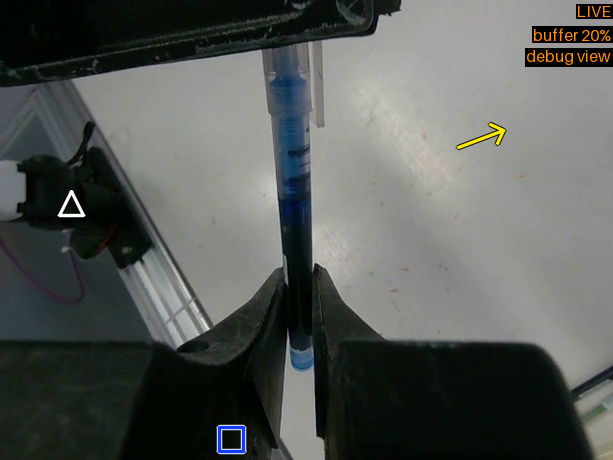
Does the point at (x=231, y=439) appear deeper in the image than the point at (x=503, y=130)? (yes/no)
no
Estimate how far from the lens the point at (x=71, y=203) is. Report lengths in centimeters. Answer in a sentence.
The point at (x=71, y=203) lies at roughly 46.7cm from the camera.
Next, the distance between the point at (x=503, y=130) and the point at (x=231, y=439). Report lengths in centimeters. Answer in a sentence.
distance from the point at (x=503, y=130) to the point at (x=231, y=439) is roughly 40.8cm
